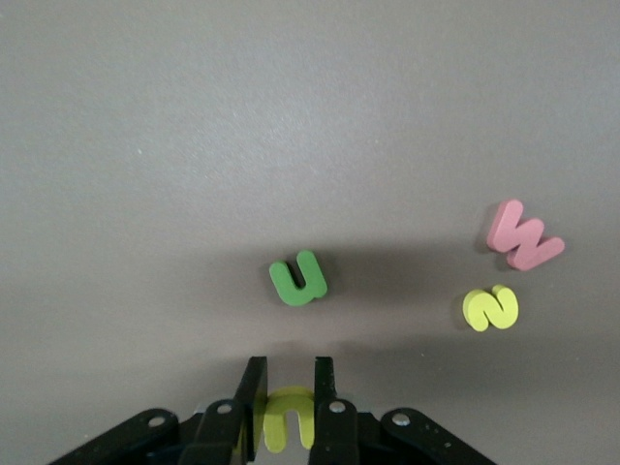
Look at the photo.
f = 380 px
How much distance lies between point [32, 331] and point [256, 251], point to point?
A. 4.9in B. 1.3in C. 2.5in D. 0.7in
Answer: A. 4.9in
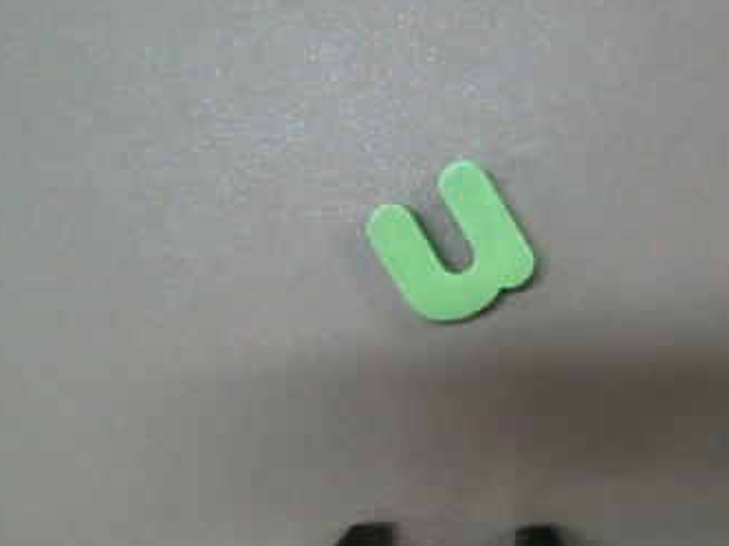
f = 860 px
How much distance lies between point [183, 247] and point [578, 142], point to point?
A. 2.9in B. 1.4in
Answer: A. 2.9in
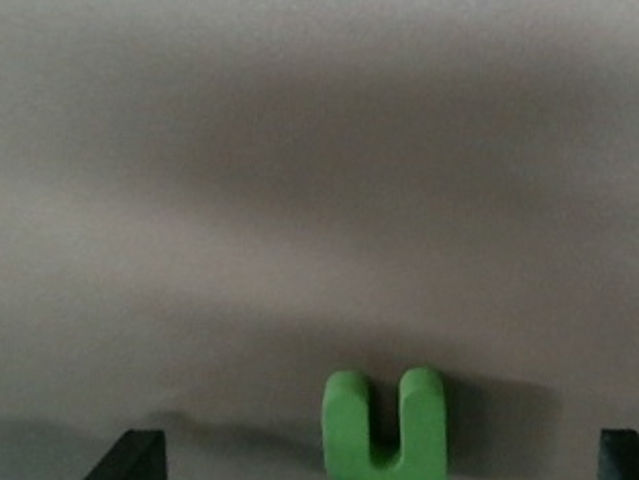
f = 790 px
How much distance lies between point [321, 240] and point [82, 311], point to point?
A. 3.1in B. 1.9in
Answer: B. 1.9in
